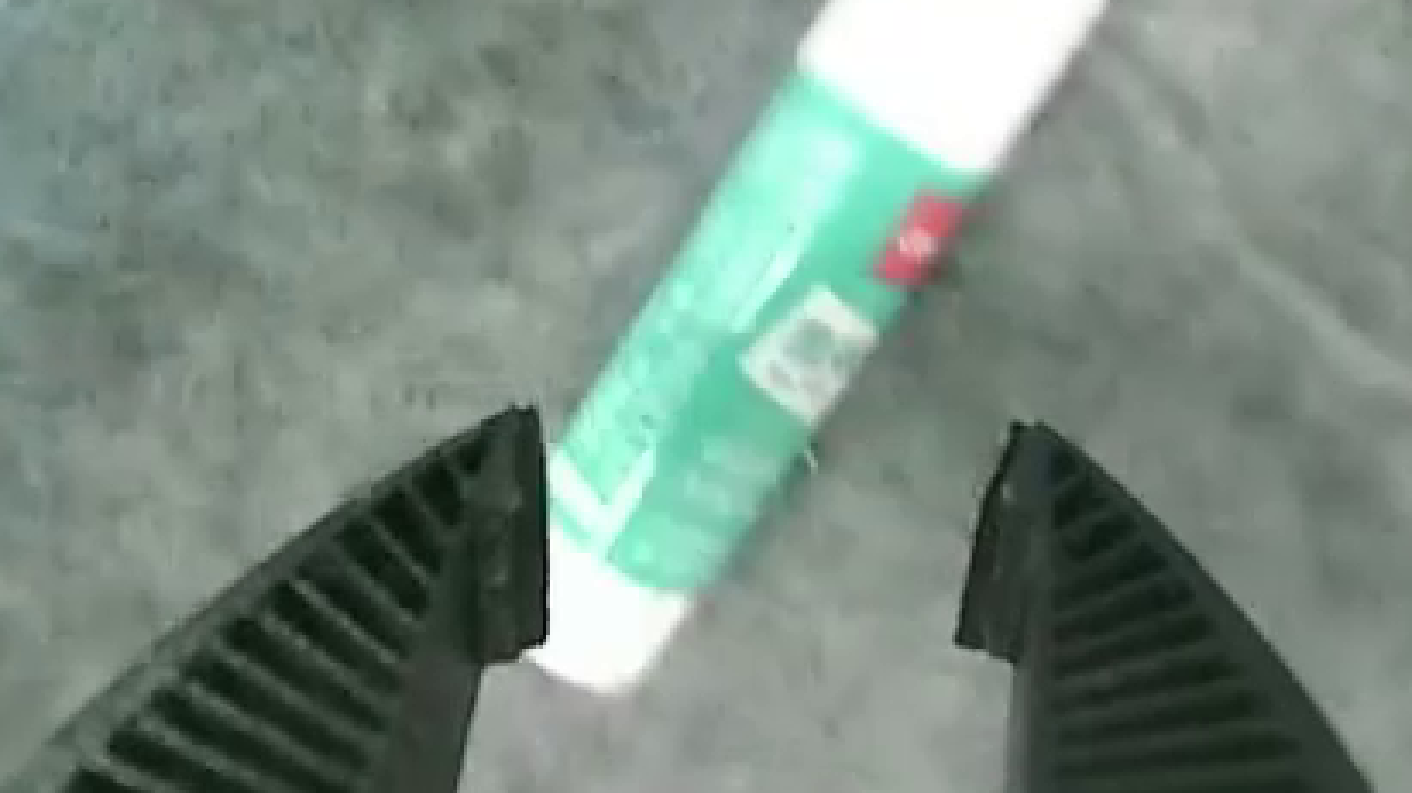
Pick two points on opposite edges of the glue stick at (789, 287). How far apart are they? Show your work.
True span ≈ 2.0 cm
Edges: (694, 226), (879, 345)
Apparent span = √((879 − 694)² + (345 − 226)²) = 220 px
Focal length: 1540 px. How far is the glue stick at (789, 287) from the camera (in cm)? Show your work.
Depth = focal length × true span / apparent span = 1540 × 2.0 / 220 = 14.0 cm
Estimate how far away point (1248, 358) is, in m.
0.154
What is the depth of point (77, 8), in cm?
15.7
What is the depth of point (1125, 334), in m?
0.154
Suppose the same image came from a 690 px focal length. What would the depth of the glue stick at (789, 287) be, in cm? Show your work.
Depth = focal length × true span / apparent span = 690 × 2.0 / 220 = 6.3 cm
